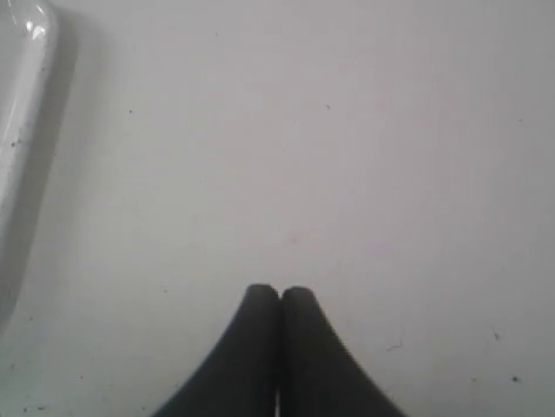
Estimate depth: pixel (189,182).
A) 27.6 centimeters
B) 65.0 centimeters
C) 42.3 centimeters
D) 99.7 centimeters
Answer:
A)
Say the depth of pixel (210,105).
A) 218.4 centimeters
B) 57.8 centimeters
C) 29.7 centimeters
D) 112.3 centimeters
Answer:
C)
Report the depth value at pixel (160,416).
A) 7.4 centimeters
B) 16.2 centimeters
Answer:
A)
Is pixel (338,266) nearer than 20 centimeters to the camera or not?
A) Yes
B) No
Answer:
B)
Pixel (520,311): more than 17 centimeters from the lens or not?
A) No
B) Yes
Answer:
B)
